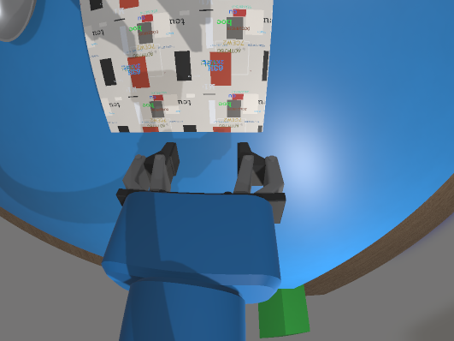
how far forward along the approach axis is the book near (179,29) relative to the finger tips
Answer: 5.4 centimetres
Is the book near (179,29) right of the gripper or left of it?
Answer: left
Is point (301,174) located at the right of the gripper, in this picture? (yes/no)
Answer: yes
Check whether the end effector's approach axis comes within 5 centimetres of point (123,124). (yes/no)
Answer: no
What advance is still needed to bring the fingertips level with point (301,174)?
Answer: 8.0 centimetres
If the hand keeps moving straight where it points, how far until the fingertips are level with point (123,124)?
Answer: 5.7 centimetres
